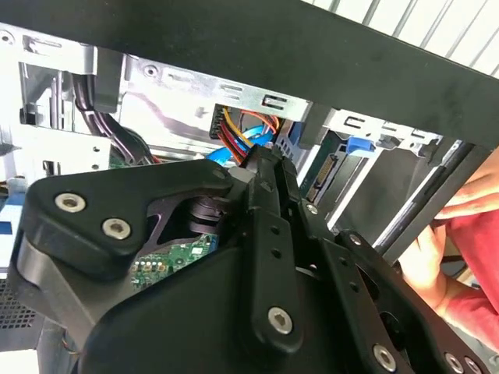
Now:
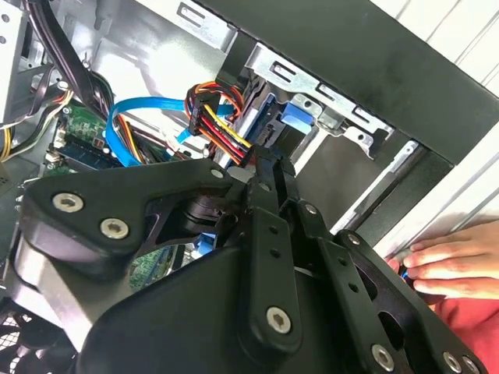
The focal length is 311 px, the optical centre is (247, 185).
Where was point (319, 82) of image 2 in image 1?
[384, 121]
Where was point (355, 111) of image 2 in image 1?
[413, 133]
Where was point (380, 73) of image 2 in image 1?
[437, 103]
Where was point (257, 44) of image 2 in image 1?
[332, 109]
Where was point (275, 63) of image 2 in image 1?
[348, 118]
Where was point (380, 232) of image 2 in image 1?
[435, 212]
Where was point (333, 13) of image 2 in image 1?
[399, 70]
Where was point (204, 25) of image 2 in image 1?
[286, 107]
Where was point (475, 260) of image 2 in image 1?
[481, 181]
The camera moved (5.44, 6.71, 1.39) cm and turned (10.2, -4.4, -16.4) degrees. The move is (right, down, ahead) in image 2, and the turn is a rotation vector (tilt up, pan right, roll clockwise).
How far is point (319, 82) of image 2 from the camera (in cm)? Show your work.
In image 1: (384, 121)
Lens distortion: small
Corrected for the turn = (384, 121) rotated by (-10.2, 4.4, 16.4) degrees = (417, 221)
Parallax in y = 221 - 82 = 139 px
Pixels from centre = 221 - 185 = 36 px
Depth = (focal length × move down - pixels from centre × move ahead) / parallax = (311 × 6.71 - 36 × 1.39) / 139 = (2086.81 - 50.04) / 139 = 2036.77 / 139 = 14.7 cm
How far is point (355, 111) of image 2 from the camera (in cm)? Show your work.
In image 1: (413, 133)
Lens distortion: small
Corrected for the turn = (413, 133) rotated by (-10.2, 4.4, 16.4) degrees = (445, 242)
Parallax in y = 242 - 111 = 131 px
Pixels from centre = 242 - 185 = 57 px
Depth = (focal length × move down - pixels from centre × move ahead) / parallax = (311 × 6.71 - 57 × 1.39) / 131 = (2086.81 - 79.23) / 131 = 2007.58 / 131 = 15.3 cm
